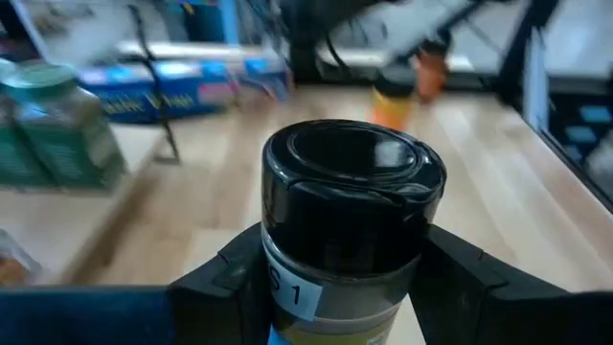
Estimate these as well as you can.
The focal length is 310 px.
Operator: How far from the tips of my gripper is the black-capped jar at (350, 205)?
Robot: about 5.0 cm
